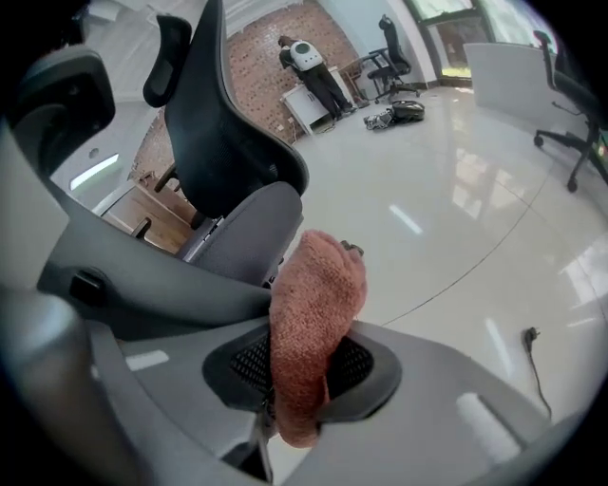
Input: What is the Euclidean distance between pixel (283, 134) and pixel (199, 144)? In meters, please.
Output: Estimated: 2.796 m.
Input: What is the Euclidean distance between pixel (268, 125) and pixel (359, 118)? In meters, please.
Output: Estimated: 1.674 m.
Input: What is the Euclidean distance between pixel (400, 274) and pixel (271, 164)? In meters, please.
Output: Estimated: 0.491 m.
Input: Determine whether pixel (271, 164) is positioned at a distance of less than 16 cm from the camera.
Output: No.
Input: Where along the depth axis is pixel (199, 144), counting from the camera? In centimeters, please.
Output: It's about 24.9 cm away.
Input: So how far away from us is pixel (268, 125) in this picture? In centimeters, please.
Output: It's 215.9 cm away.
